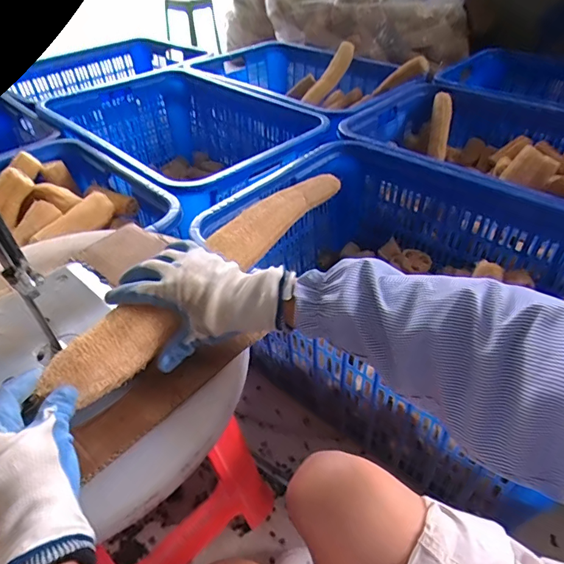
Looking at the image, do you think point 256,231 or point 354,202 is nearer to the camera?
point 256,231

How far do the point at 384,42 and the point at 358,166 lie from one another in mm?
1648

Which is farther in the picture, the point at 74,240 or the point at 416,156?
the point at 416,156

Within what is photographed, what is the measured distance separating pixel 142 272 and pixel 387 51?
2.472 metres

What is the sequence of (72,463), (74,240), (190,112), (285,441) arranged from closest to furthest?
(72,463) < (74,240) < (285,441) < (190,112)

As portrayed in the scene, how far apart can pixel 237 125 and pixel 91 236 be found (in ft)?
3.649

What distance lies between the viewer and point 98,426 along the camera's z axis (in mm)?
433

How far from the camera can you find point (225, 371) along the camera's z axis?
1.607ft

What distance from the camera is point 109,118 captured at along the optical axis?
1.688m

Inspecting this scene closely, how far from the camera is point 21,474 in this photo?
0.323 meters

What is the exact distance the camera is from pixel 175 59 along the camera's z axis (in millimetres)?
2219

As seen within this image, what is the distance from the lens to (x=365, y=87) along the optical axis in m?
1.917

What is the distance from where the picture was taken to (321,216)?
1278mm

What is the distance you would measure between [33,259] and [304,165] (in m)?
0.693

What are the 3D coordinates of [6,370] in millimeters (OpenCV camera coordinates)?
(-304, 98, 480)

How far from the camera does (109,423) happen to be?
437mm

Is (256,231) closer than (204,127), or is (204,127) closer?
(256,231)

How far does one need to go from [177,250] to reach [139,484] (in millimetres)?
241

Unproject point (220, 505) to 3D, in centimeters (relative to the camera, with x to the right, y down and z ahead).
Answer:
(-10.2, 37.5, 72.8)

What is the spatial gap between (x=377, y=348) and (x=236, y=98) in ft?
4.641

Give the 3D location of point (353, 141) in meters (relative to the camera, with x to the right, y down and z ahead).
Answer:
(0.197, -0.389, 1.200)

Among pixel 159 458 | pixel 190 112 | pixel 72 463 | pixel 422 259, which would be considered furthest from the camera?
pixel 190 112

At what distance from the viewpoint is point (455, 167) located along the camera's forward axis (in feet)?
3.340
